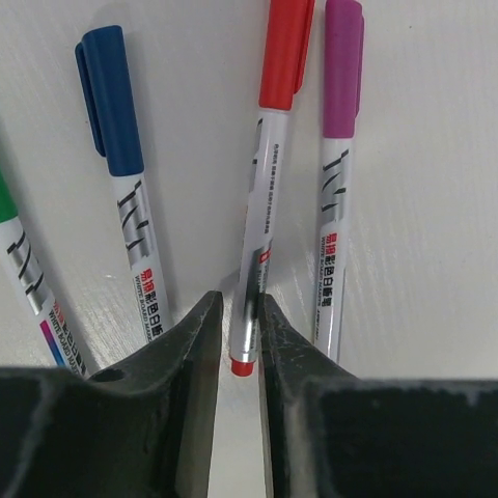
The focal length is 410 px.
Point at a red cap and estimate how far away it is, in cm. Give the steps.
Position in the image: (289, 23)
Edge pixels: (264, 51), (305, 56)
Size in pixels = sqrt((305 - 264)^2 + (56 - 51)^2) = 41 px
Actual size: about 1.3 cm
Depth = focal length * actual size / size in pixels = 410 * 1.3 / 41 = 13.0 cm
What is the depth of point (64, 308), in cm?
14.3
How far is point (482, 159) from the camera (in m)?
0.159
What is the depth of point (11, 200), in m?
0.126
